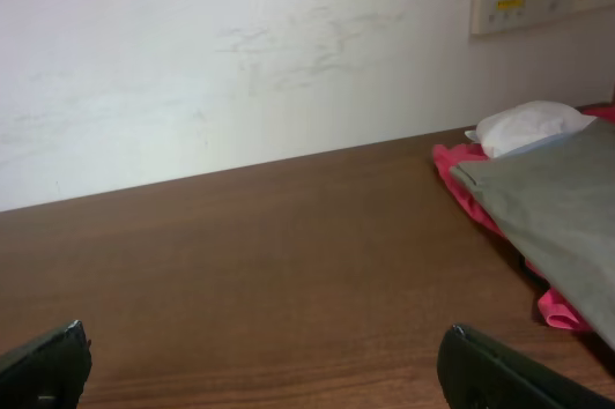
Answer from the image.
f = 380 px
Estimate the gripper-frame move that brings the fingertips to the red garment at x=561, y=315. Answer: 215 mm to the right, 115 mm down, 141 mm forward
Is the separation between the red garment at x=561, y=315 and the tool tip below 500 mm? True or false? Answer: true
